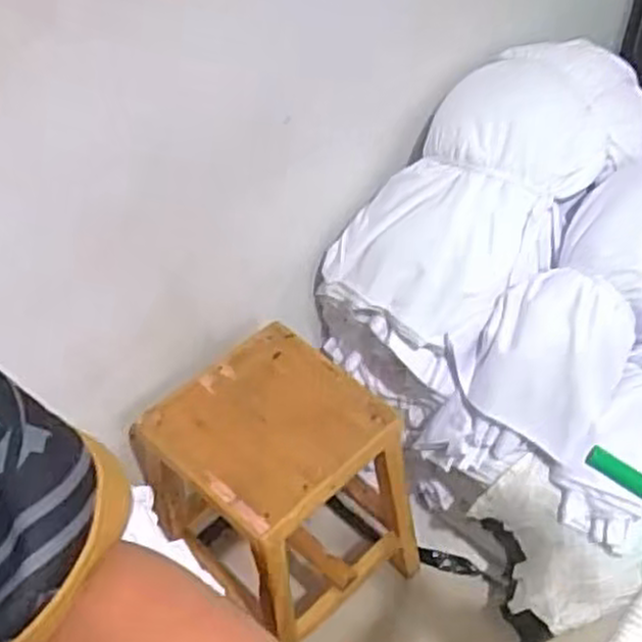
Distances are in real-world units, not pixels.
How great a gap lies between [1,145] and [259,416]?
527 millimetres

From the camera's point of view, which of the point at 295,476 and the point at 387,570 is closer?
the point at 295,476

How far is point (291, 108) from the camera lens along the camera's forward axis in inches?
46.50

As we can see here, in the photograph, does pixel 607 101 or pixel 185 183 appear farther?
pixel 607 101

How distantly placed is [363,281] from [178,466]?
42.3 centimetres

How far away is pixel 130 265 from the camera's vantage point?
1.026 meters

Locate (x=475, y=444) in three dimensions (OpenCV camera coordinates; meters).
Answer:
(0.261, 0.209, 1.326)

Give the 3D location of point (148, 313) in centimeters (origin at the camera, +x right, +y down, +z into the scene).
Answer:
(-23.2, -0.9, 110.0)

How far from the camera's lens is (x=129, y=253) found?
100.7 centimetres

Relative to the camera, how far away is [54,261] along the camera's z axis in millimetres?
985

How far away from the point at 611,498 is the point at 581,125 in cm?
60.4

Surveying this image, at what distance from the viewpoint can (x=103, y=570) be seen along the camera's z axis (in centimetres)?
33.7

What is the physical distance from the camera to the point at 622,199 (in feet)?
4.176

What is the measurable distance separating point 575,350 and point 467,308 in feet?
0.617

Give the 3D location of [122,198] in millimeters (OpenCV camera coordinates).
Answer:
(-226, -140, 942)

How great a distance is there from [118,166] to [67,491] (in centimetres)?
63.4

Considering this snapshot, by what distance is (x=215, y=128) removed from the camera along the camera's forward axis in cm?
94.3

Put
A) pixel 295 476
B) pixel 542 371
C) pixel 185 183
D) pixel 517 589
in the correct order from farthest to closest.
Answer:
pixel 517 589 > pixel 542 371 > pixel 295 476 > pixel 185 183

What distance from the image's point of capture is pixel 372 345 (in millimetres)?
1434

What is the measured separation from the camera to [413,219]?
1314 millimetres

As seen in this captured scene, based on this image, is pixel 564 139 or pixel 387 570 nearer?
pixel 564 139

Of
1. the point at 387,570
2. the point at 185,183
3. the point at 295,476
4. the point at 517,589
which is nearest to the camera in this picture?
the point at 185,183

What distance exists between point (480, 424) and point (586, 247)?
334 millimetres
